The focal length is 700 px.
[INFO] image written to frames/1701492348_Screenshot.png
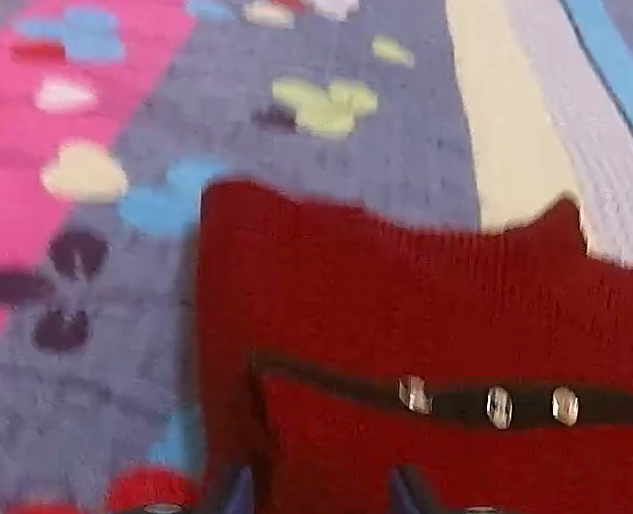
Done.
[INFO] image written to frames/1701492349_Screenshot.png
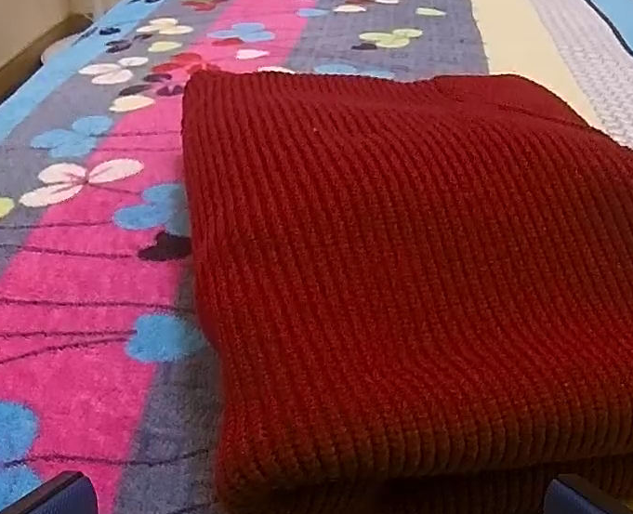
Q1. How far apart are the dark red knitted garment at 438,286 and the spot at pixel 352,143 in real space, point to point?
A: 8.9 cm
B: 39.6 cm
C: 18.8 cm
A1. A

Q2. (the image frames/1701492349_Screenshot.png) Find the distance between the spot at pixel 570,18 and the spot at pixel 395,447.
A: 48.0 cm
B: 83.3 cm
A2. B

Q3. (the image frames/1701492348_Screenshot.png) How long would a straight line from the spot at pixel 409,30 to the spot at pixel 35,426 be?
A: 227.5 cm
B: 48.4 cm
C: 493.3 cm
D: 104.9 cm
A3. B

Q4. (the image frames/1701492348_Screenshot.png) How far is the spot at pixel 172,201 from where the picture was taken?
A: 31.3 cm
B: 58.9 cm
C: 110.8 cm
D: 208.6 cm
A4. A

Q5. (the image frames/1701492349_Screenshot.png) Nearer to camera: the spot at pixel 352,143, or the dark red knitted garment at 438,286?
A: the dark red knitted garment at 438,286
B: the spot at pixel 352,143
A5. A

